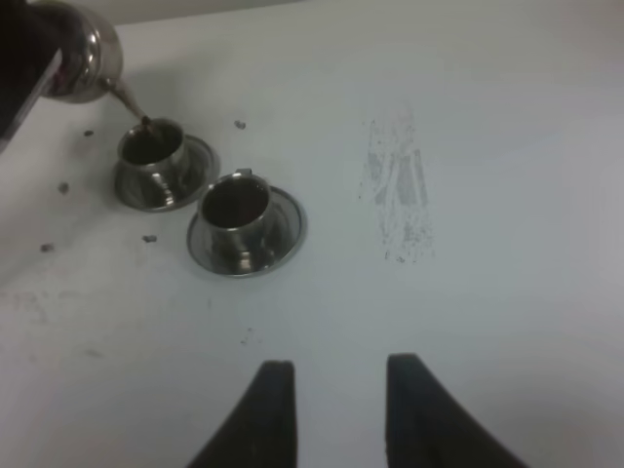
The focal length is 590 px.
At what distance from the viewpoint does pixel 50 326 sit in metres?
0.451

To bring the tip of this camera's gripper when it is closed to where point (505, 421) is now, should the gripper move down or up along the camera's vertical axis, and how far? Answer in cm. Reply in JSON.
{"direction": "down", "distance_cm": 8.2}

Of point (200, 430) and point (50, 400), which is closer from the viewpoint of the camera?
point (200, 430)

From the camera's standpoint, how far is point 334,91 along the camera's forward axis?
59.0cm

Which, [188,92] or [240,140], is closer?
[240,140]

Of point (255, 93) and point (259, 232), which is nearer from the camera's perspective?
point (259, 232)

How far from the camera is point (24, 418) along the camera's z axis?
40.1cm

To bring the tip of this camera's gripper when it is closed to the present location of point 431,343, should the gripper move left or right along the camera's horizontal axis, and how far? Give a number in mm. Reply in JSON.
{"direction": "right", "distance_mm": 78}

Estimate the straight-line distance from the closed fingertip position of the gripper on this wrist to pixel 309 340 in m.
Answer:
0.298

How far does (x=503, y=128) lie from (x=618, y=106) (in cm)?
10.2

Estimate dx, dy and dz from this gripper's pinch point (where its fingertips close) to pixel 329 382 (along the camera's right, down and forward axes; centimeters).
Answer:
(0.8, 6.6, 27.3)

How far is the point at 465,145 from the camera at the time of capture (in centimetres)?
51.7

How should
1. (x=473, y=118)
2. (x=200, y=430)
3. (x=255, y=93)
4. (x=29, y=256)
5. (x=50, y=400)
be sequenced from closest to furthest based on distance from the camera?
1. (x=200, y=430)
2. (x=50, y=400)
3. (x=29, y=256)
4. (x=473, y=118)
5. (x=255, y=93)

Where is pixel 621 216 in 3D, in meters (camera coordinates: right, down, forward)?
(0.236, -0.016, 0.449)

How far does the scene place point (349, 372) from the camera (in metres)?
0.396

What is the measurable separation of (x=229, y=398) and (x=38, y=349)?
6.11 inches

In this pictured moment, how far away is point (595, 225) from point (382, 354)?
193 mm

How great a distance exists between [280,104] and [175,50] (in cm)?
17.1

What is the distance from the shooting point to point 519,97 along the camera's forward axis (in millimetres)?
548

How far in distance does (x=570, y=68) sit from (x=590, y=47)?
0.135ft

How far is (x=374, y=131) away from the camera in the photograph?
1.789 feet

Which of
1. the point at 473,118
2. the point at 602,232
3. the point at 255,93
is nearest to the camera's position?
the point at 602,232

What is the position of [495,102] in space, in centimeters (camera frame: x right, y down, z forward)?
(17.2, -12.5, 54.7)

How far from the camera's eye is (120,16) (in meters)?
0.727

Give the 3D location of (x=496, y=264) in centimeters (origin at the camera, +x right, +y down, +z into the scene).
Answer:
(13.8, 2.0, 43.6)

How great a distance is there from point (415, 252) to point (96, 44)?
0.279m

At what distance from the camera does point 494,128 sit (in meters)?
0.527
